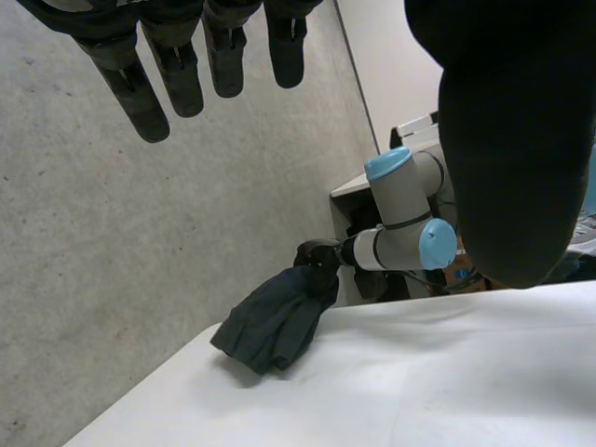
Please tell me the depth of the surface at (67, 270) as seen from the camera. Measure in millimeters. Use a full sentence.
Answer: In this image, the depth of the surface at (67, 270) is roughly 663 mm.
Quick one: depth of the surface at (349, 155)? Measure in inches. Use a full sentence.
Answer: The range from the camera to the surface at (349, 155) is 85.1 in.
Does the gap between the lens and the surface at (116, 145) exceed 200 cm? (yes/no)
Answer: No
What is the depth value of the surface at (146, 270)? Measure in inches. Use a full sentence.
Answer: The surface at (146, 270) is at a depth of 31.9 in.
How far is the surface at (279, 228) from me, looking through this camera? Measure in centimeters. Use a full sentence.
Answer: The surface at (279, 228) sits 132.9 cm from the camera.
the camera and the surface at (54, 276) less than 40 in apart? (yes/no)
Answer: Yes
